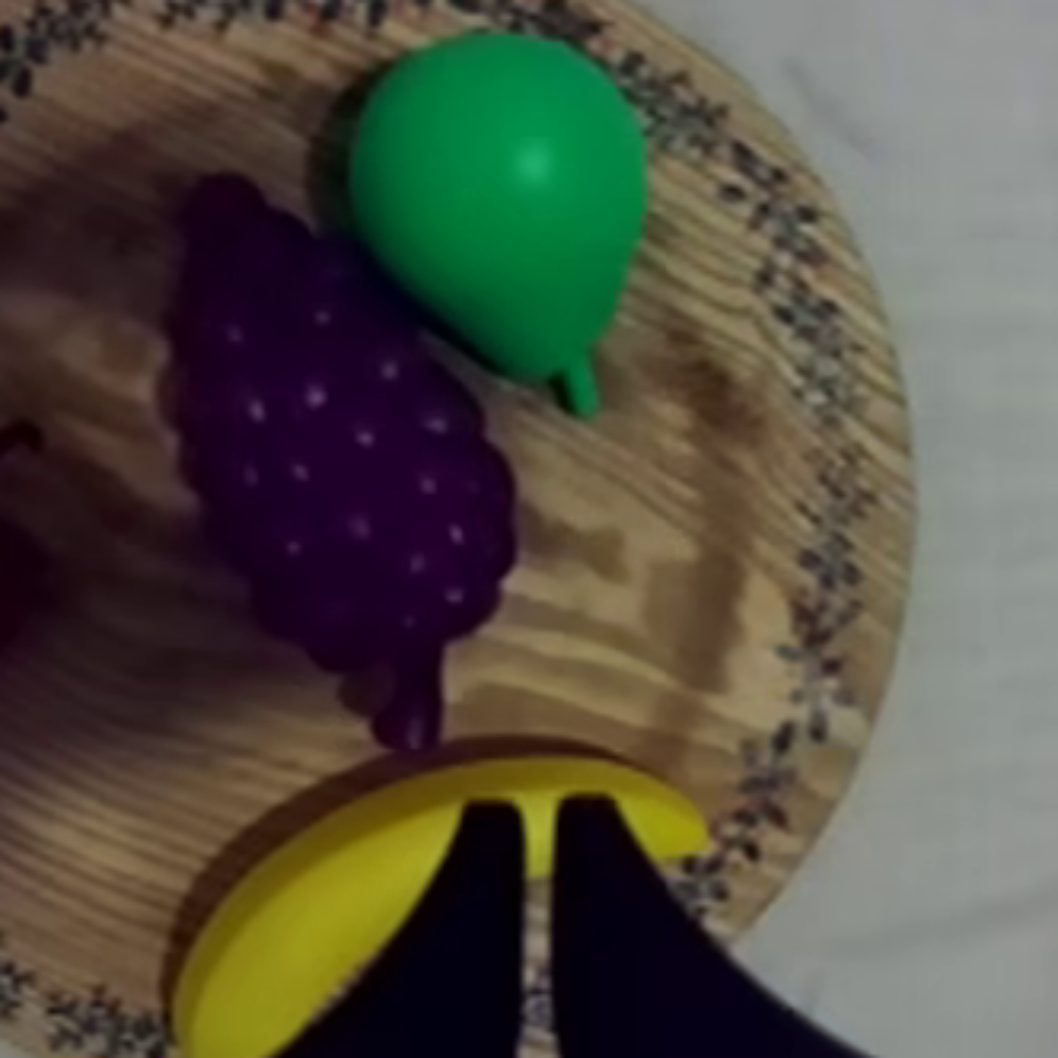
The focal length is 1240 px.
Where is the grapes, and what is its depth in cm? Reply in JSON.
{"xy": [333, 460], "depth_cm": 25.9}
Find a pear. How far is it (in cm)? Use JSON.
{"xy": [495, 183], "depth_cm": 24.6}
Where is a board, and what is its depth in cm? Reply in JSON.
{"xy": [734, 556], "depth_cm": 33.1}
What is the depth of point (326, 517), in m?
0.260
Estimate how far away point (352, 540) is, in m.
0.261
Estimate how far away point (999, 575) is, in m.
0.357
